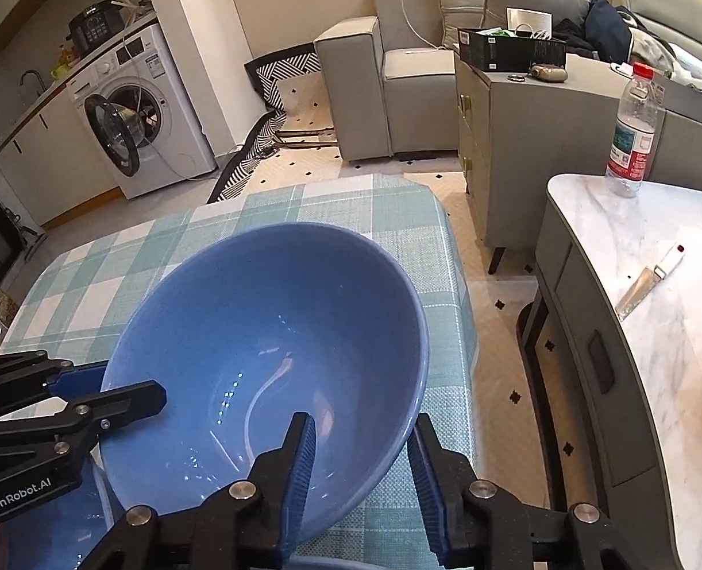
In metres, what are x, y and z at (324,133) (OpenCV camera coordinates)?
(-0.129, -0.735, 1.583)

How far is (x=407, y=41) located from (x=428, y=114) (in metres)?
0.630

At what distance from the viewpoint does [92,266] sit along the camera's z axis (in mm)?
412

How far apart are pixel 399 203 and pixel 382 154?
0.993m

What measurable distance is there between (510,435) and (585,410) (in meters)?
0.216

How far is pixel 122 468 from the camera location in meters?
0.118

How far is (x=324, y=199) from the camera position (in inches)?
14.30

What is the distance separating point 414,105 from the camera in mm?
1063

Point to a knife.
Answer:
(642, 285)

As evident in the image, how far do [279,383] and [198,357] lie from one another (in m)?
0.053

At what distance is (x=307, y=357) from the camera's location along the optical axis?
0.681 ft

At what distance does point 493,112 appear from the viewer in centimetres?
50.1

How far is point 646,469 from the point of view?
0.212m

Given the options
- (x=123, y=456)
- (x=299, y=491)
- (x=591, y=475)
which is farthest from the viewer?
(x=591, y=475)

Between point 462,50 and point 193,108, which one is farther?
point 193,108

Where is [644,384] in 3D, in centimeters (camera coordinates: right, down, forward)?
(28.6, 8.3, 24.3)

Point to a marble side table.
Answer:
(688,342)

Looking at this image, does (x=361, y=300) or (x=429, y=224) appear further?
(x=429, y=224)

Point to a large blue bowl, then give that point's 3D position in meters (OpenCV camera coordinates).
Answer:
(263, 365), at (-0.055, 0.049, 0.210)

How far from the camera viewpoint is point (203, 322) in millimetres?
201

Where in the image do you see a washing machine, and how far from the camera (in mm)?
(142, 113), 1276 mm
